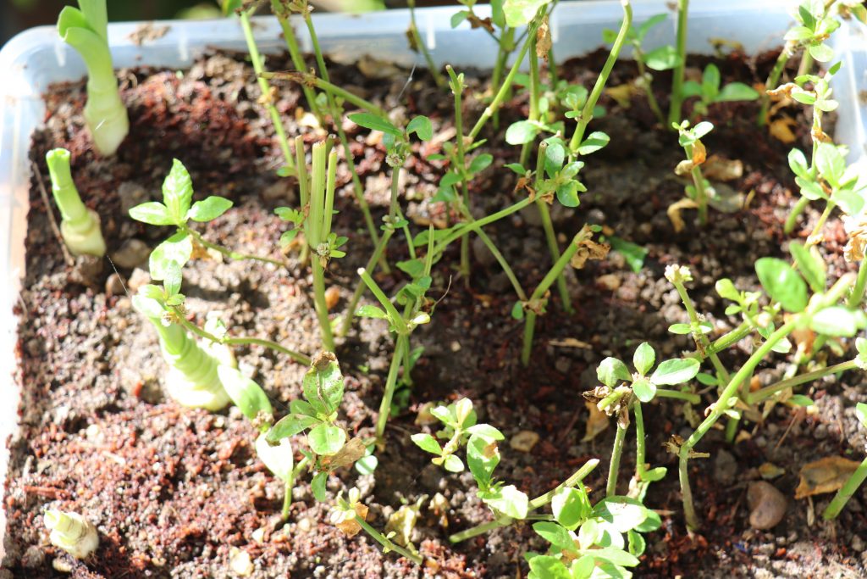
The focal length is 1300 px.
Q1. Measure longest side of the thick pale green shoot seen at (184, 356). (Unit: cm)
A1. 6.3

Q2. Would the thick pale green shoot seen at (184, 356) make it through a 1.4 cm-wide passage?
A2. no

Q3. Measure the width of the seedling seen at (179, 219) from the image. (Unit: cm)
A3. 4.0

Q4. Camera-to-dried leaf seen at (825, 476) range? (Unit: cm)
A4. 57.3

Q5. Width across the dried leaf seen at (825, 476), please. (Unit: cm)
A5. 1.5

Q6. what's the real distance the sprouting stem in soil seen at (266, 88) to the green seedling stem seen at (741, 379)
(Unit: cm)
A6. 28.2

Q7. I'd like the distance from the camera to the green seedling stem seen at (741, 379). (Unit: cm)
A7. 49.1

